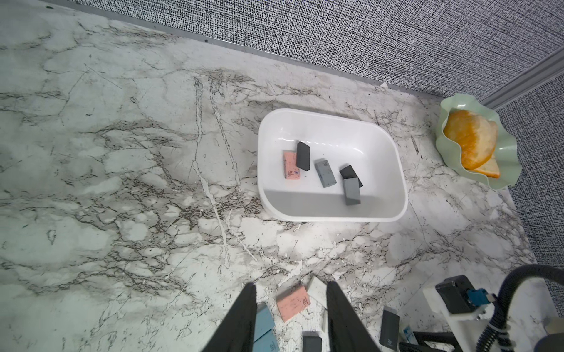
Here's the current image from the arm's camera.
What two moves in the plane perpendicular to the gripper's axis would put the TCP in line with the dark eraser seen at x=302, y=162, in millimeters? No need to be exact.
Shift 25 mm right and 39 mm down.
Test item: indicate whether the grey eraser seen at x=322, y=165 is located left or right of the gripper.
Should be right.
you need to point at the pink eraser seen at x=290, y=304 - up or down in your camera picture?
Move down in the image.
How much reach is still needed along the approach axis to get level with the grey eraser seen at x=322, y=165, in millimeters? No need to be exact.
257 mm from the fingertips.
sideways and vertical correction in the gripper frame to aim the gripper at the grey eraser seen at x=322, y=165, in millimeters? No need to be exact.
Go 59 mm right and 49 mm down.
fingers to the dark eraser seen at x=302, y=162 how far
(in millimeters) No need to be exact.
253 mm in a straight line.
